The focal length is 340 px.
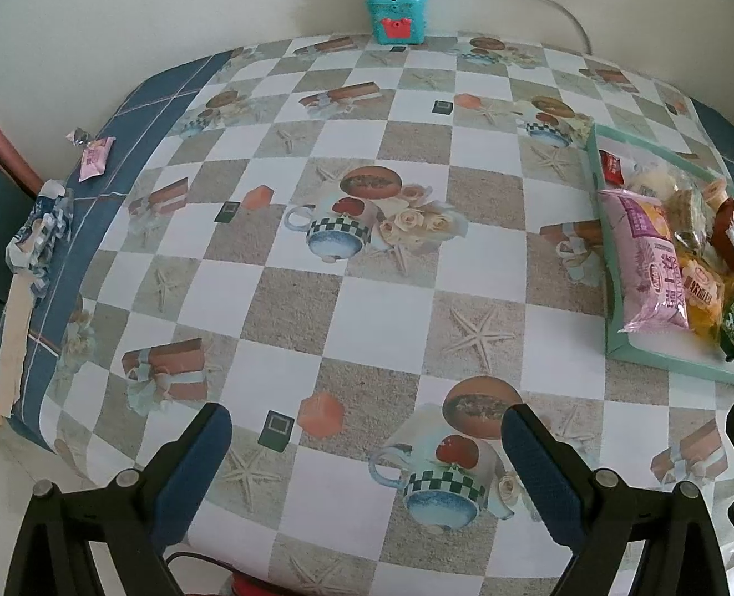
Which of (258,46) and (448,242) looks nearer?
(448,242)

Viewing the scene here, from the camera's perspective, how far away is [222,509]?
18.3 centimetres

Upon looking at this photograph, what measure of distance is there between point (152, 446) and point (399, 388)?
0.196 m

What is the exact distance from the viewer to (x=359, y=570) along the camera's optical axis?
0.518ft

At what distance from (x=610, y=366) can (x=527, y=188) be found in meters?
0.161

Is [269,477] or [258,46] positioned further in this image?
[258,46]

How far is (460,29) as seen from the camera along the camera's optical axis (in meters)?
0.398

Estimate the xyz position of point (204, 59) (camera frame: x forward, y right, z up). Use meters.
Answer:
(0.491, -0.314, 0.474)

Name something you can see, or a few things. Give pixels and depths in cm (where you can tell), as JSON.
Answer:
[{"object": "tray", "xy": [699, 369]}, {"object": "small pink packet", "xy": [95, 158], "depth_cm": 36.6}]

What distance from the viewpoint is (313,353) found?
0.226 meters

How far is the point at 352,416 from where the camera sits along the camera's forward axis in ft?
0.672

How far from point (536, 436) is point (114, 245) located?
41.5 centimetres

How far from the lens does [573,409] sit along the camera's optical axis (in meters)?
0.186

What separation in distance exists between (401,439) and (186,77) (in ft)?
2.193

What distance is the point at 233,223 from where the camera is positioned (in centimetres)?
28.6

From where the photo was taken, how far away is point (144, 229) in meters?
0.307

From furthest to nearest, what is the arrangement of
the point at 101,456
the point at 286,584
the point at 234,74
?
the point at 234,74, the point at 101,456, the point at 286,584

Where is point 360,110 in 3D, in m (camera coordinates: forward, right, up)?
(0.329, -0.006, 0.203)
